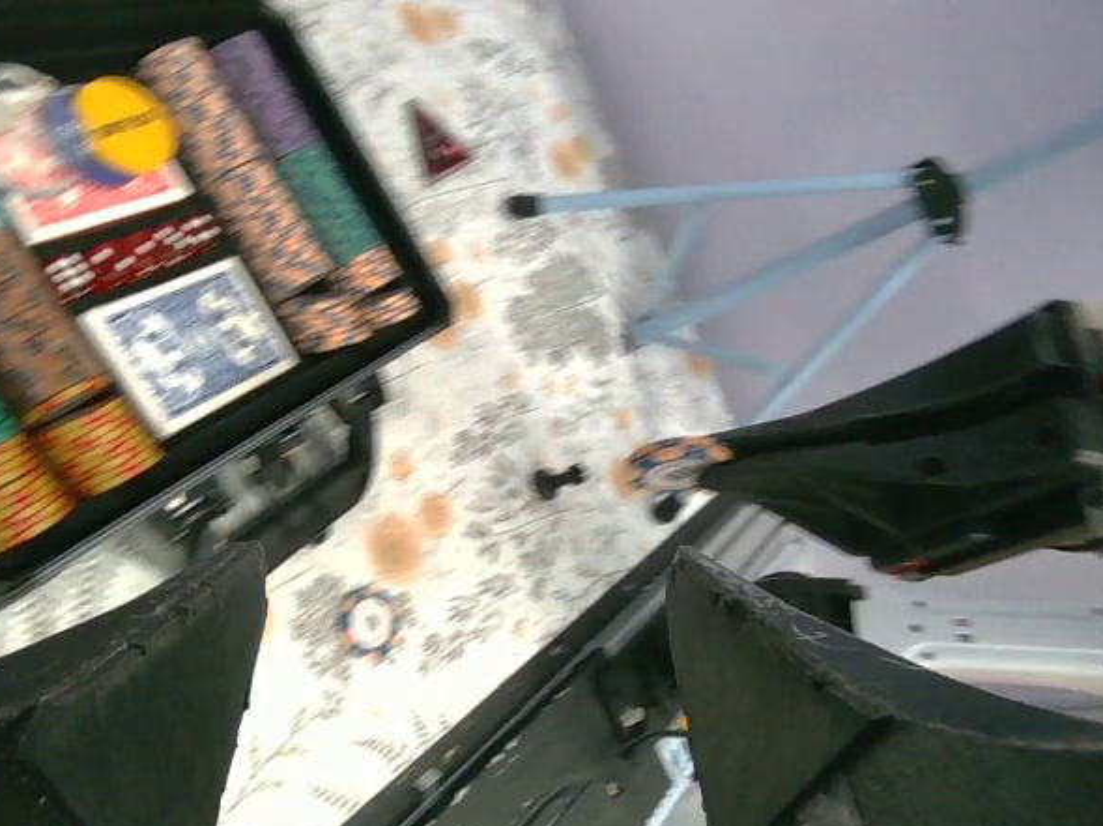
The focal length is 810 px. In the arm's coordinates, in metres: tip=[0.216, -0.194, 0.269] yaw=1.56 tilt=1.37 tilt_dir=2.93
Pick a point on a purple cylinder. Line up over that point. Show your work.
Purple cylinder: at (243, 56)
Spot straight below the gripper: (19, 691)
Error right in the image ≈ 0.027 m
Error up in the image ≈ 0.333 m
Image right, in the arm's axes = (cos(yaw), sin(yaw)) = (cos(1.56), sin(1.56)) = (0.011, 1.000)
Image up, in the arm's axes = (-sin(yaw), cos(yaw)) = (-1.000, 0.011)
Move = error right × image right + error up × image up = 0.027 × (0.011, 1.000) + 0.333 × (-1.000, 0.011) = (-0.333, 0.031) m
Target = tip + move = (0.216, -0.194) + (-0.333, 0.031) = (-0.117, -0.163) m
Distance to move = √((-0.333)² + 0.031²) = 0.334 m
Lined up to begin with (within 0.02 m)? 0.334 ≥ 0.02, so no
